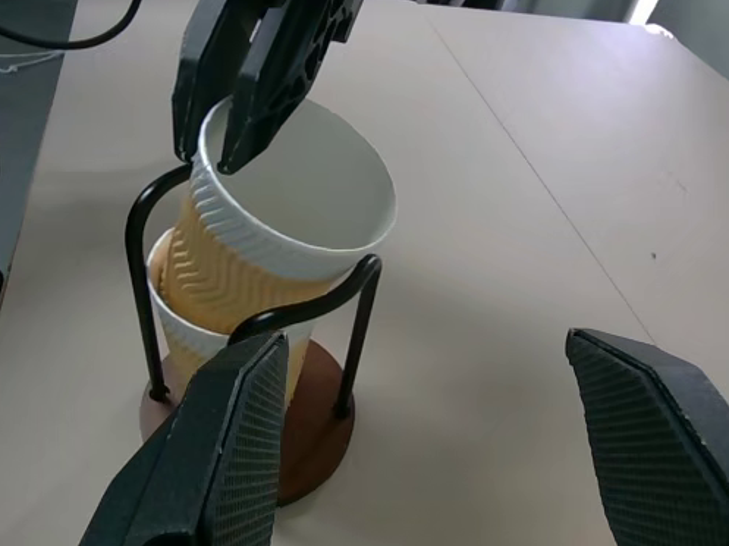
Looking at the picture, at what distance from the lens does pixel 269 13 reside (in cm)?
18.5

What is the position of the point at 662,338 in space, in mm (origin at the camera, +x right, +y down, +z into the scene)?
(202, 44, 389)

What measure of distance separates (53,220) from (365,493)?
0.257 meters

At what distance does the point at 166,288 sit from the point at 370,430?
0.139 m

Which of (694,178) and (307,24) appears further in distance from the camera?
(694,178)

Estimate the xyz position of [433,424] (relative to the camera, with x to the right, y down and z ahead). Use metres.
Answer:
(0.037, 0.081, 0.307)

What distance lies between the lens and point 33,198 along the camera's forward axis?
37.6 cm

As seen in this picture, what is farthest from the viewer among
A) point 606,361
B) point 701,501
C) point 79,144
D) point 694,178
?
point 694,178

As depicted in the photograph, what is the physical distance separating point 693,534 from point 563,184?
469mm

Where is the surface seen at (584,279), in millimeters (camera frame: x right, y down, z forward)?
(159, 5, 418)

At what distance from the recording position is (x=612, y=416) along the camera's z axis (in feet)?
0.280

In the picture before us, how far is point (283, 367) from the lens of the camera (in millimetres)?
99

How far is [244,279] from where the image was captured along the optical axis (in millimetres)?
189

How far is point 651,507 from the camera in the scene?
0.238ft

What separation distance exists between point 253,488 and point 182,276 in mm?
138

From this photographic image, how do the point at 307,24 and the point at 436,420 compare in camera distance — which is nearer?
the point at 307,24

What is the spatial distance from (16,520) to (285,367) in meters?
0.215

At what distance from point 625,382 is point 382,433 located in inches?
9.05

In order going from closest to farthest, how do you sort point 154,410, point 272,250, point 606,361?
point 606,361 → point 272,250 → point 154,410

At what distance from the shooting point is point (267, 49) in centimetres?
17.8

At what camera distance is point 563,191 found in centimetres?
49.3

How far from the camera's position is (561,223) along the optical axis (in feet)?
1.508

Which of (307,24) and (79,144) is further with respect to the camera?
(79,144)
